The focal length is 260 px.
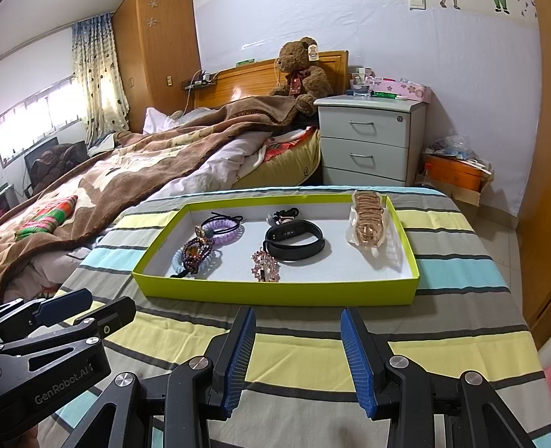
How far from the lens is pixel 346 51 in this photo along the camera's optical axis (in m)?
1.14

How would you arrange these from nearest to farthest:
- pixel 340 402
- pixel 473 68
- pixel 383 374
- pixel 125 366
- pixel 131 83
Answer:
pixel 383 374
pixel 340 402
pixel 125 366
pixel 473 68
pixel 131 83

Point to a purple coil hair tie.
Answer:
(224, 228)

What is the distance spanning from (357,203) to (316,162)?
0.89 m

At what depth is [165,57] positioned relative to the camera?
175.3cm

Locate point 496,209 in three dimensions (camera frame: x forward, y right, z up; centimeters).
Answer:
(101.5, 118.1, 11.6)

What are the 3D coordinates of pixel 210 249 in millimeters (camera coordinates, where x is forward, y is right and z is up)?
(286, -74, -28)

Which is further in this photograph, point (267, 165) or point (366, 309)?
point (267, 165)

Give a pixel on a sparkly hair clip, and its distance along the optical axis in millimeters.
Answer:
(264, 264), 257 millimeters

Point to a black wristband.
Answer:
[295,240]

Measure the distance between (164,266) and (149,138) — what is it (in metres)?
1.45

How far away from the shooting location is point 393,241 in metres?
0.27

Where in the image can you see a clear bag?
[368, 223]

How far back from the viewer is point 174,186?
674 mm

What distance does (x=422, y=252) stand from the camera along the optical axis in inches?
9.91

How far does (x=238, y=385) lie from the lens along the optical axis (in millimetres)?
77

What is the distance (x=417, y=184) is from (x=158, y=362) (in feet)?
3.67

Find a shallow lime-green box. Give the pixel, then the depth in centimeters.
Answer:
(281, 291), 20.8 centimeters

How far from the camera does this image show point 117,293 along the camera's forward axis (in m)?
0.26

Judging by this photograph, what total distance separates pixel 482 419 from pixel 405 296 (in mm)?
166

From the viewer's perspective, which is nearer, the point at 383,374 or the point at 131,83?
the point at 383,374

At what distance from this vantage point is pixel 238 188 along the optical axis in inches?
34.29

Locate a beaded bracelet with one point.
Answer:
(196, 254)
